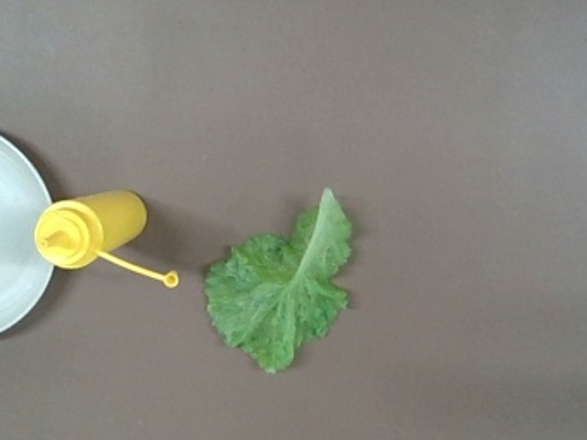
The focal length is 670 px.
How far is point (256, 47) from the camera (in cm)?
58.0
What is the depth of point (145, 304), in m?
0.61
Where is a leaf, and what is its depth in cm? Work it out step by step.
Position in the image: (273, 295)
Edges: (220, 332), (350, 250)
Apparent span = √((350 − 220)² + (332 − 250)²) = 154 px
True span ≈ 13.9 cm
Depth = focal length × true span / apparent span = 670 × 13.9 / 154 = 60.5 cm
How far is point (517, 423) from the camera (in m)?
0.62
